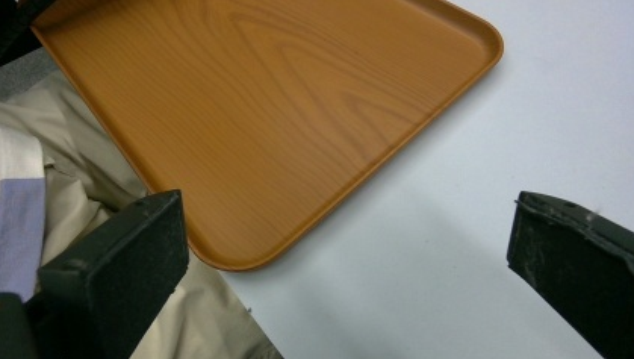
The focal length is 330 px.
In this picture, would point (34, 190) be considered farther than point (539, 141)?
Yes

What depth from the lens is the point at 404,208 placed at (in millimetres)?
199

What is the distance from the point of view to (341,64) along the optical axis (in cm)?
25.6

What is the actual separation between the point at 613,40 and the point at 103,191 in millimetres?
458

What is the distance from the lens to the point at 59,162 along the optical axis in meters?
0.292

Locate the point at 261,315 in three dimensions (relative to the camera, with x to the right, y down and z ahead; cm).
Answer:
(-3.0, 7.3, 17.5)

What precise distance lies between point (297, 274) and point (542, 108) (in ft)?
0.659

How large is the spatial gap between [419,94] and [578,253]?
0.184 meters

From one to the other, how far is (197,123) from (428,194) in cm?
16.8

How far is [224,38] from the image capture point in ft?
0.926

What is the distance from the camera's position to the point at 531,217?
0.082 m

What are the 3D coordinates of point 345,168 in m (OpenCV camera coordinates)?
(0.018, -0.007, 0.211)

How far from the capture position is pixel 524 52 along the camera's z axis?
0.832 ft

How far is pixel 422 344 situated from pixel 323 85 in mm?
181

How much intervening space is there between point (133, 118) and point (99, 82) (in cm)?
5.9

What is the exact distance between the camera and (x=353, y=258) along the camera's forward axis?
0.613 ft

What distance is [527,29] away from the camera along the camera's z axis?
0.266 meters

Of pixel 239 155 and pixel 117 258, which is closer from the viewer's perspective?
pixel 117 258

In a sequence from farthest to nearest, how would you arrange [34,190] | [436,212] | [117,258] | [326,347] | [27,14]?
[27,14]
[34,190]
[436,212]
[326,347]
[117,258]

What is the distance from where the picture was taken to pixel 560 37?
0.259 meters

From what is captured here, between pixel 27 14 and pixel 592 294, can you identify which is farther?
pixel 27 14

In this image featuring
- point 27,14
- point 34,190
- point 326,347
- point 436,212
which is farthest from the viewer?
point 27,14

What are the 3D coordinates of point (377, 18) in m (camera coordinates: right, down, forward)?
(0.052, -0.137, 0.280)
